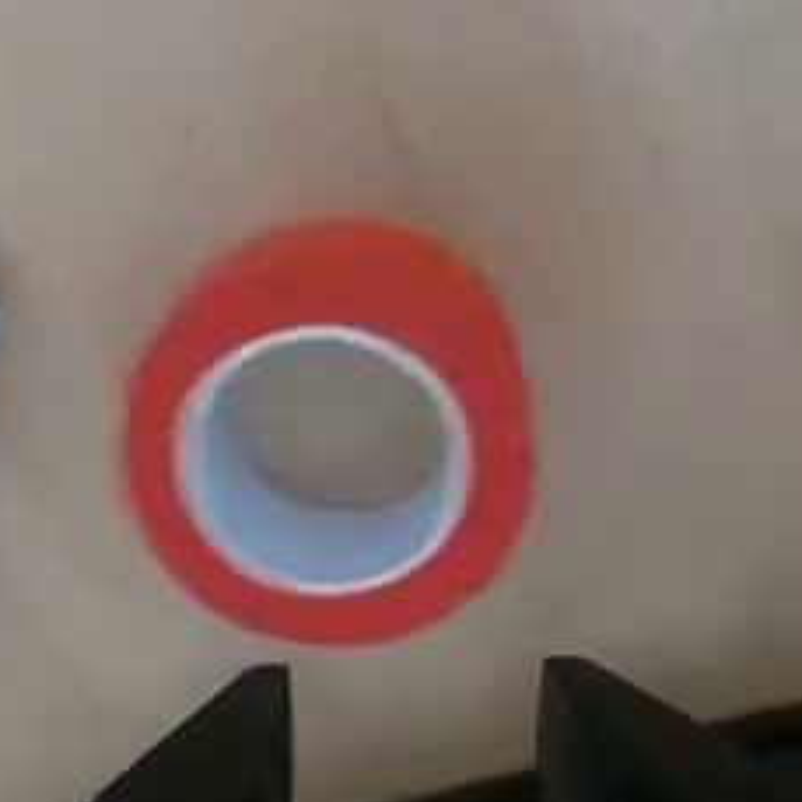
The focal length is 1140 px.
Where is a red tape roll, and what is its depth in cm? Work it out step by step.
Position in the image: (334, 576)
Edge pixels: (329, 222), (329, 642)
Span in the image = 642 - 222 = 420 px
Actual span: about 6.5 cm
Depth = focal length * actual span / span in the image = 1140 * 6.5 / 420 = 17.6 cm
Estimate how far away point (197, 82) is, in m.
0.168
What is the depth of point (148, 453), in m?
0.169
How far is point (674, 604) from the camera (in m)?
0.194
